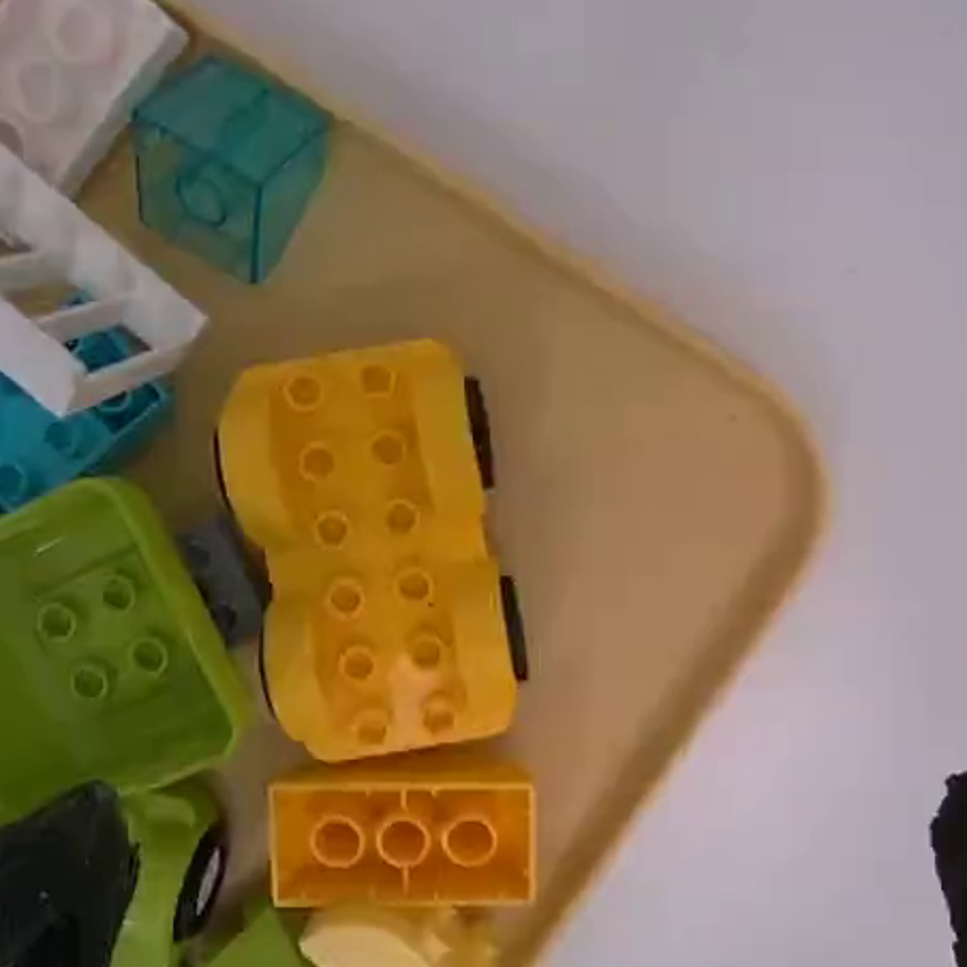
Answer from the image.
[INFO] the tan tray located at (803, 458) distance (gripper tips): 151 millimetres
